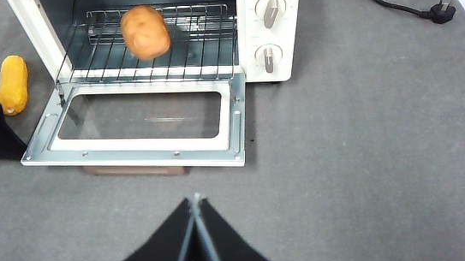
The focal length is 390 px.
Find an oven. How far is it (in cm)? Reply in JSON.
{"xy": [121, 109], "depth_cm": 60.0}
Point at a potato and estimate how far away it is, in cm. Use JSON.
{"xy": [146, 35], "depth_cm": 51.7}
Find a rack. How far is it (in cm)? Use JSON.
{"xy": [201, 54], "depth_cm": 61.4}
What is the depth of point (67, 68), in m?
0.579
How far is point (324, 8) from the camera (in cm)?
69.5
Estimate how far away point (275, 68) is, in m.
0.547
